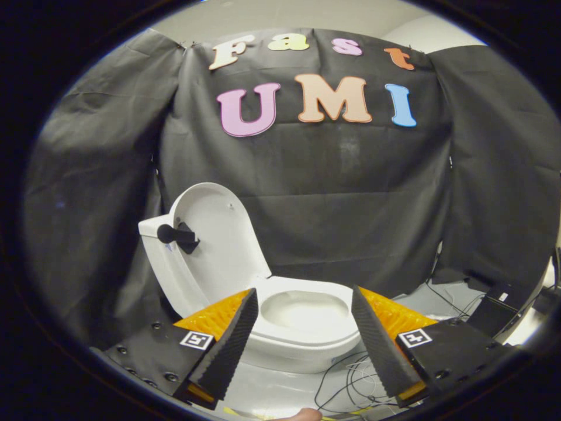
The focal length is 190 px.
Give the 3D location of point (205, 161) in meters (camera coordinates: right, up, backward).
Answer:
(-0.360, 0.266, -0.832)

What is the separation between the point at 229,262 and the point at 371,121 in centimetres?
89.9

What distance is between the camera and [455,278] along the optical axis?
2.515 ft

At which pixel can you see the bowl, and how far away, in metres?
(304,313), 0.524 metres

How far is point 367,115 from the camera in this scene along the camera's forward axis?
716 millimetres

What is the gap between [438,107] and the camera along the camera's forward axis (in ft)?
2.24

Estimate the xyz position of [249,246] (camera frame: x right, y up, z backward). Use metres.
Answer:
(-0.114, -0.148, -0.681)

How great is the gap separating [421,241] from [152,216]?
1.36 metres

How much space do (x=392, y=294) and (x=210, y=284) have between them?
962 millimetres

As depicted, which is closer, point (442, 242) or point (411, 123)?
point (411, 123)

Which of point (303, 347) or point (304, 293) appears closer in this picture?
point (303, 347)

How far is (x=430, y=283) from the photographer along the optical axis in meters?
0.85

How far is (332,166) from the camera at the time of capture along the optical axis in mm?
814

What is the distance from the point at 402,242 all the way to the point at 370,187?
37.9 cm

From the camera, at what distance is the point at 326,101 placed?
71.0cm

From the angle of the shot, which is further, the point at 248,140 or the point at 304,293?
the point at 248,140

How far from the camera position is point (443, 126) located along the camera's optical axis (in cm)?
71.2

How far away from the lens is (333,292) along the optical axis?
526mm
